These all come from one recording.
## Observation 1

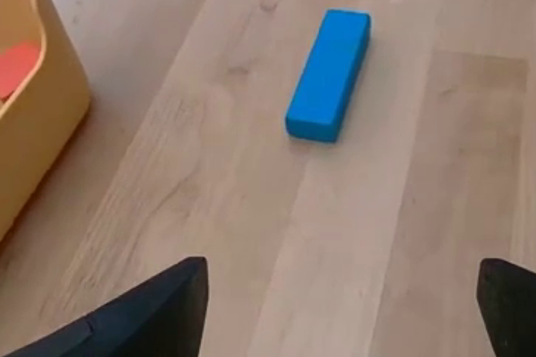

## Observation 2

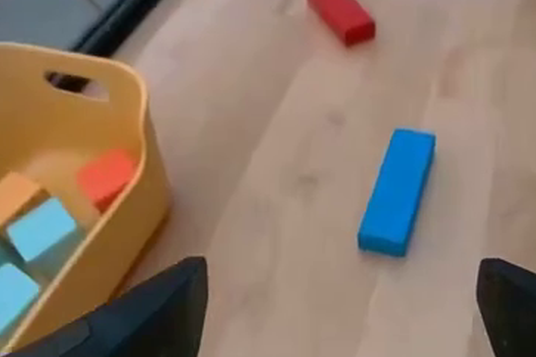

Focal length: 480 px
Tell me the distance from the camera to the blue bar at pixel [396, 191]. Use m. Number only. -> 0.251
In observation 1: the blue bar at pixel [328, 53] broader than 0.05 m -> no
